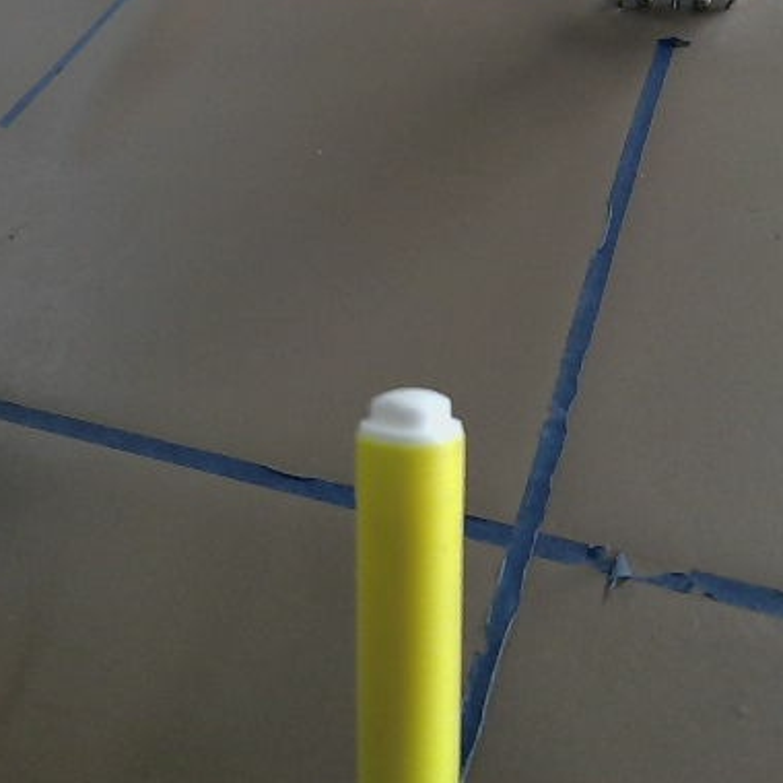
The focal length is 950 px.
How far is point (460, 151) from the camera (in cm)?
52.2
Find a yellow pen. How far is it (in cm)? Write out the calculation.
Pixel: (411, 433)
Endpoints: (357, 611), (460, 611)
Size in pixels = 460 - 357 = 103 px
Actual size ≈ 1.4 cm
Distance from the camera = focal length * actual size / size in pixels = 950 * 1.4 / 103 = 12.9 cm
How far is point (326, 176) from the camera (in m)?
0.527
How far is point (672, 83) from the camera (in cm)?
52.8
